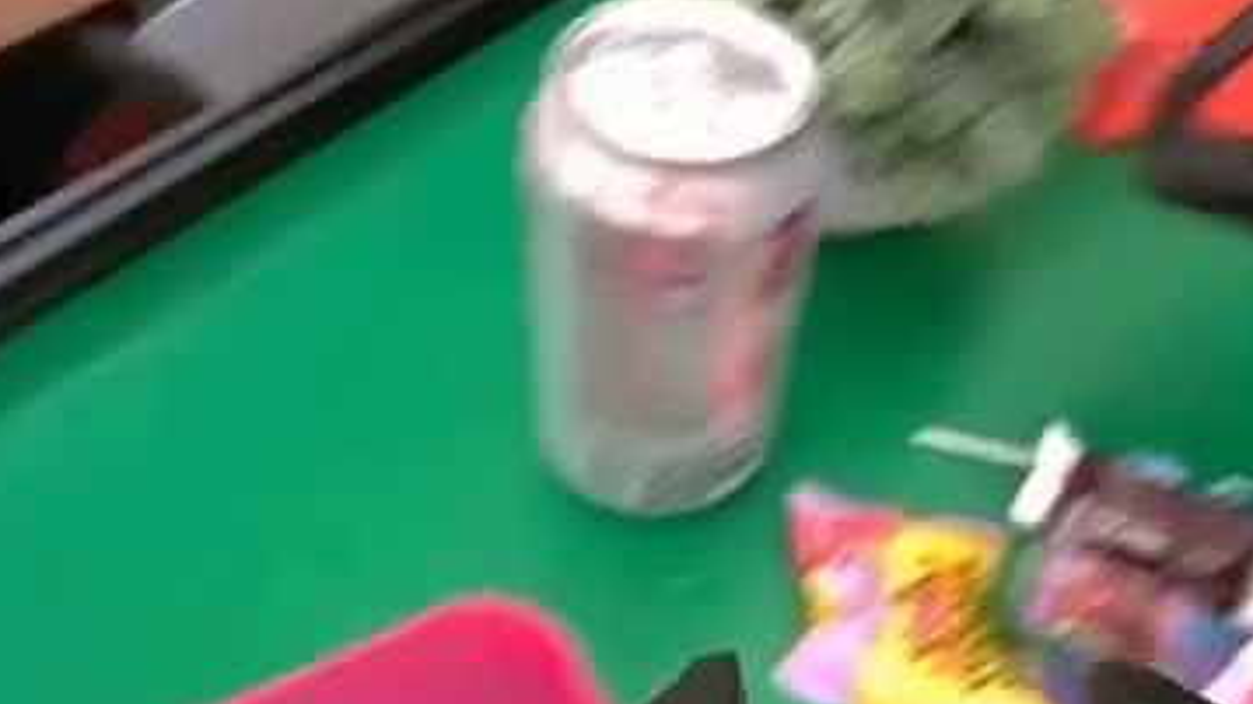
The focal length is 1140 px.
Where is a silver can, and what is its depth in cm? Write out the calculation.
Pixel: (663, 246)
Opposite edges: (530, 253), (813, 253)
Size in the image = 813 - 530 = 283 px
True size ≈ 6.3 cm
Distance from the camera = focal length * true size / size in the image = 1140 * 6.3 / 283 = 25.4 cm
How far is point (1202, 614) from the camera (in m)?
0.308
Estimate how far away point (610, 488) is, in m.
0.303
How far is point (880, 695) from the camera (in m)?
0.289
